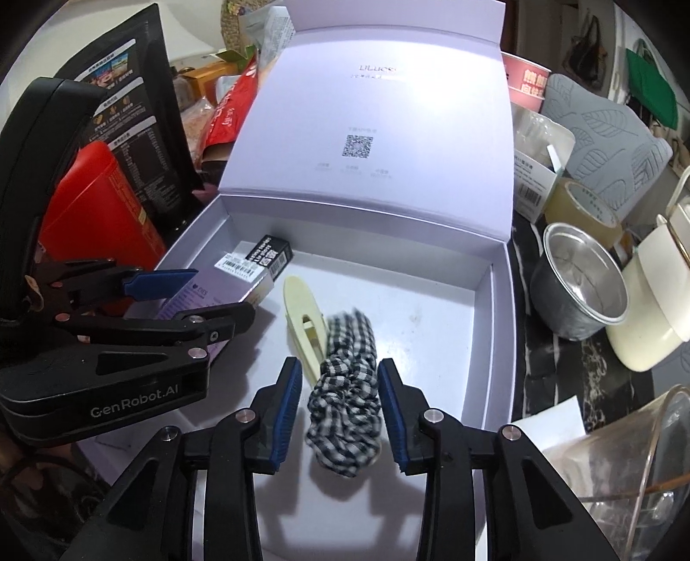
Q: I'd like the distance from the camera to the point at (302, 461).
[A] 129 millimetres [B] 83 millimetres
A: [A]
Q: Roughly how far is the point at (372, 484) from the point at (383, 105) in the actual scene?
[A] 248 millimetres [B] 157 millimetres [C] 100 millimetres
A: [A]
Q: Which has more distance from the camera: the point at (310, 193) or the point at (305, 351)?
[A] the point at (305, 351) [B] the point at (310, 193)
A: [B]
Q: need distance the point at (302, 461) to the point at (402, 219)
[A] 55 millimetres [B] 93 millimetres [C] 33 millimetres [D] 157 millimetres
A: [D]
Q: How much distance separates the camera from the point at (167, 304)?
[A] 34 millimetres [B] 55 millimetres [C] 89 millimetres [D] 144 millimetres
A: [D]
